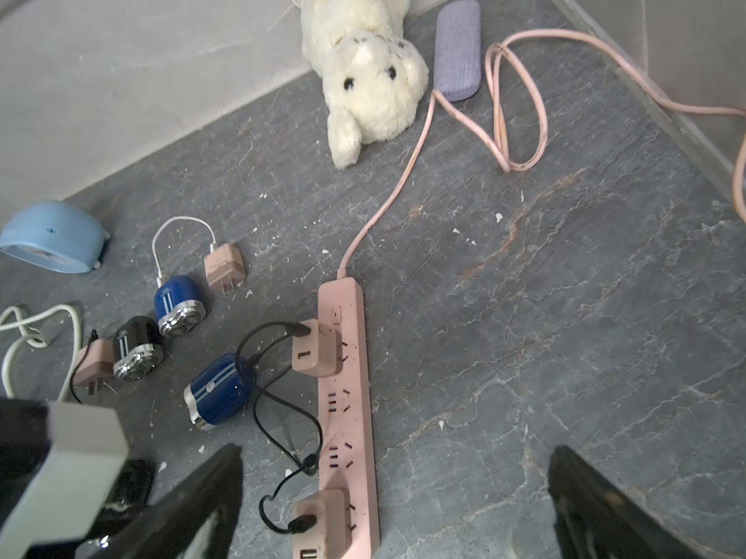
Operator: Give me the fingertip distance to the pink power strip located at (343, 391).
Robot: 21.0 cm.
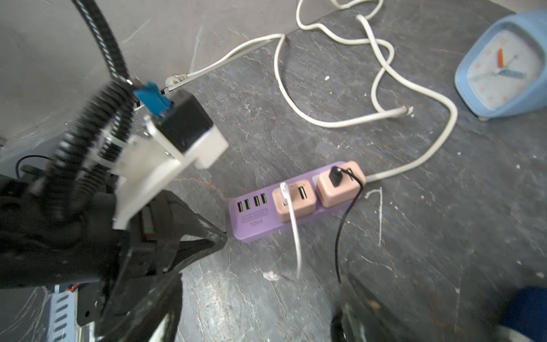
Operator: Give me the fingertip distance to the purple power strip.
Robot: 13.2 cm.
